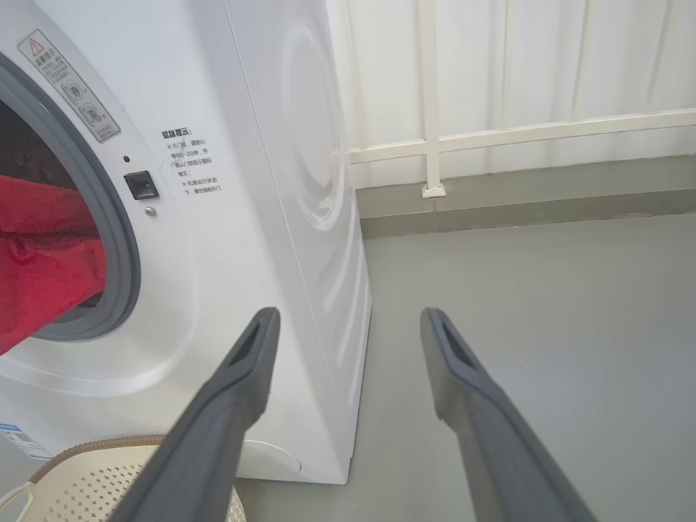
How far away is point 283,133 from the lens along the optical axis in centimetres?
31.6

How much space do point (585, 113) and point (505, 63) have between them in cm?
26.6

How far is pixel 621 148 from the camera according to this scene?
3.427ft

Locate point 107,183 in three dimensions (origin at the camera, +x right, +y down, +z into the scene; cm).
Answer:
(-19.5, -6.3, 28.0)

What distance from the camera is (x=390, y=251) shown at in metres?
0.983

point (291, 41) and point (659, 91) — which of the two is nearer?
point (291, 41)

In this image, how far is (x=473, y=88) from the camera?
36.61 inches

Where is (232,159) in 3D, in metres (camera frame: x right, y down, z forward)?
(-0.077, -0.068, 0.236)

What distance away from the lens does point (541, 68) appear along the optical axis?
89.3 centimetres

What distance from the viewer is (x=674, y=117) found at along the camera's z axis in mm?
895

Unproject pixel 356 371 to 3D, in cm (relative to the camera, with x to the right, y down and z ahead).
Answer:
(1.4, 18.1, 58.2)

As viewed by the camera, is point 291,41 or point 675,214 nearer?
point 291,41

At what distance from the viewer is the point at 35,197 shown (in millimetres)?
289

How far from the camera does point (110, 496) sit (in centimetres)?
47.8

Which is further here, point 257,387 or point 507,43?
point 507,43

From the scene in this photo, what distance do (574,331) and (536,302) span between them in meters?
0.094

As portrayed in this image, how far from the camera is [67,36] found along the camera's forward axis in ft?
0.676

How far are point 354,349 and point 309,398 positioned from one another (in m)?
0.207

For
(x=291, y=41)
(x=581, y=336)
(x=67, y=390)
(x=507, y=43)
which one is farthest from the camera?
(x=507, y=43)

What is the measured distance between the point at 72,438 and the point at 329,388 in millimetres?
408

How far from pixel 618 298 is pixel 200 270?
0.773m

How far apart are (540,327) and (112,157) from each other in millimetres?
710

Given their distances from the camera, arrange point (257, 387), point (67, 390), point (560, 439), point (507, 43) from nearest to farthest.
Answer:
point (257, 387) < point (67, 390) < point (560, 439) < point (507, 43)
